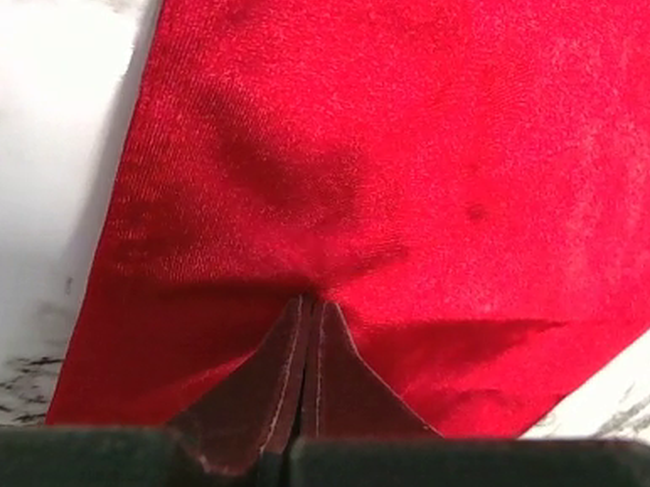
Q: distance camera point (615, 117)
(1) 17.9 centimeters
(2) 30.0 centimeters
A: (1) 17.9 centimeters
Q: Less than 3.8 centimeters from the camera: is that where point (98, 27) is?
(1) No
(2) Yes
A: (1) No
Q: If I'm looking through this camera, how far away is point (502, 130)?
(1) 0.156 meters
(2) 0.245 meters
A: (1) 0.156 meters
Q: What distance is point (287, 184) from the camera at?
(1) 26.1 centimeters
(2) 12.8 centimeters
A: (2) 12.8 centimeters
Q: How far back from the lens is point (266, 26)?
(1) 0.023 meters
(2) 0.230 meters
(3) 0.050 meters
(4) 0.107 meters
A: (4) 0.107 meters
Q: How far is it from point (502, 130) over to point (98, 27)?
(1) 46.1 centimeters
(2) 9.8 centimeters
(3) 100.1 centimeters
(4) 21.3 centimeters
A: (2) 9.8 centimeters
